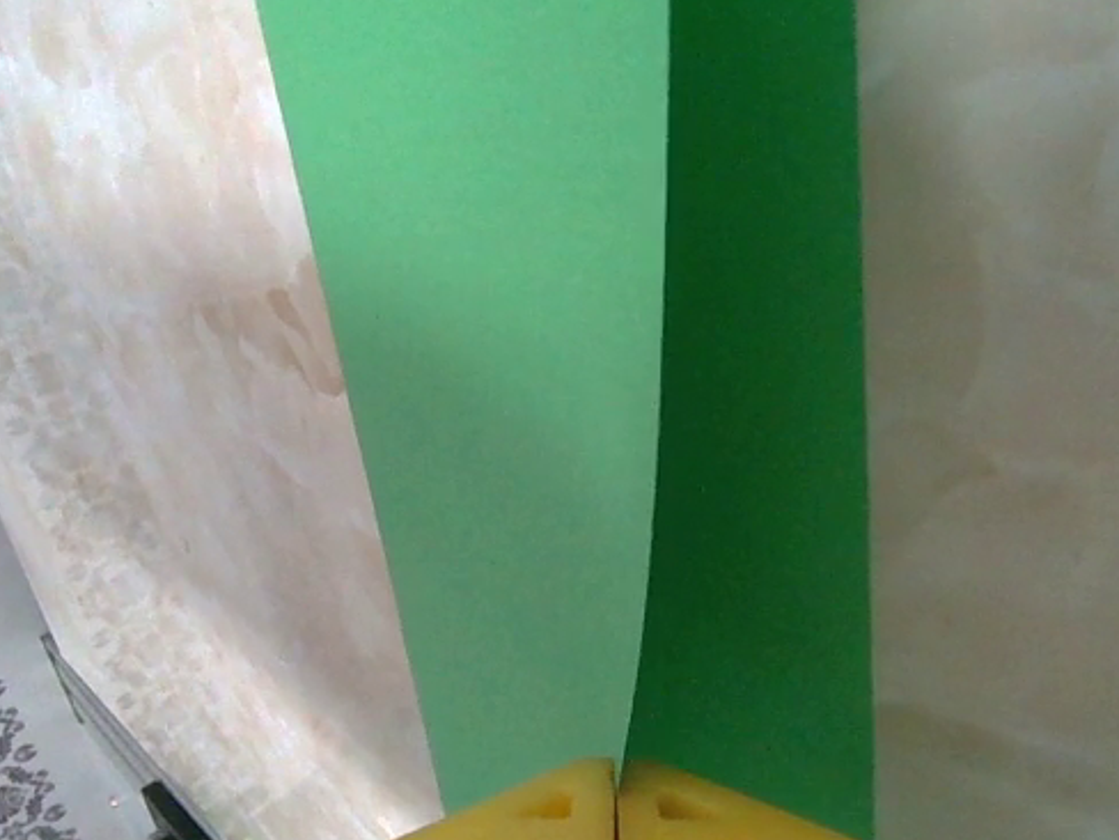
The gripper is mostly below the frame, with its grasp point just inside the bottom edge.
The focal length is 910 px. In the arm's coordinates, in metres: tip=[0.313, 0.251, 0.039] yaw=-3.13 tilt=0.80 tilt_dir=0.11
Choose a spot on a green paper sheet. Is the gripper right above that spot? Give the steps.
Green paper sheet: pixel (597, 301)
Going straight down, the gripper lands at: (761, 686)
Error right in the picture: about -0.028 m
Error up in the picture: about 0.040 m
Picture right, in the arm's axes = (cos(yaw), sin(yaw)) = (cos(-3.13), sin(-3.13)) = (-1.000, -0.012)
Picture up, in the arm's axes = (-sin(yaw), cos(yaw)) = (0.012, -1.000)
Move = error right * picture right + error up * picture up = -0.028 * (-1.000, -0.012) + 0.040 * (0.012, -1.000) = (0.028, -0.040) m
Goal = tip + move = (0.313, 0.251) + (0.028, -0.040) = (0.341, 0.211) m
Distance to move = sqrt(0.028^2 + (-0.040)^2) = 0.049 m
Lined up (within 0.02 m)? 0.049 >= 0.02, so no
